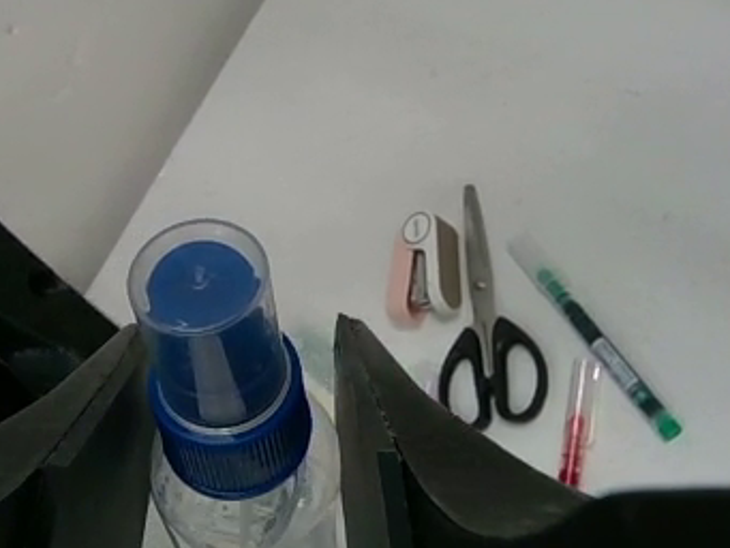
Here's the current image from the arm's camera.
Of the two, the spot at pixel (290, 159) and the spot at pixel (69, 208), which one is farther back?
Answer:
the spot at pixel (69, 208)
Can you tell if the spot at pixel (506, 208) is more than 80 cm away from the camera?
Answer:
no
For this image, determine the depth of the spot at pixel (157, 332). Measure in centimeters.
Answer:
10.6 cm
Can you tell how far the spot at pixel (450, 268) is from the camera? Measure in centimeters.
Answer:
50.9 cm
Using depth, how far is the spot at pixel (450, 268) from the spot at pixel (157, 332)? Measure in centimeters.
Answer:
41.1 cm
